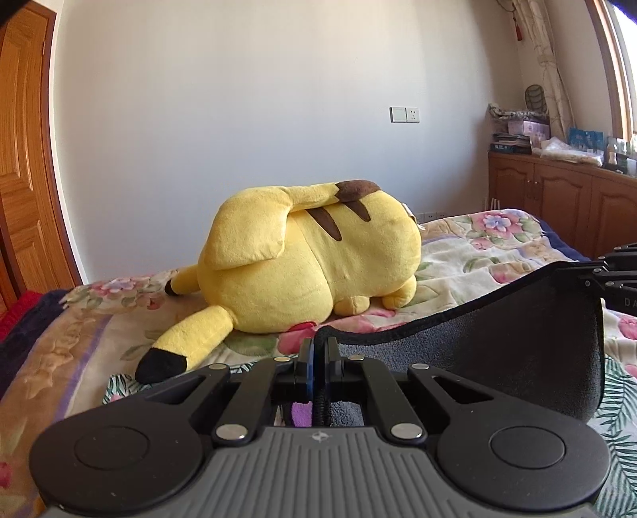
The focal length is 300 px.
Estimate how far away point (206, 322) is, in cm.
38.5
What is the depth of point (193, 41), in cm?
98.5
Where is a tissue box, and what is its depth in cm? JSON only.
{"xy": [538, 132], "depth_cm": 116.2}
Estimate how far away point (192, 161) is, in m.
1.240
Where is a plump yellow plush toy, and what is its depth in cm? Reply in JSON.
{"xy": [286, 258], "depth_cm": 42.7}
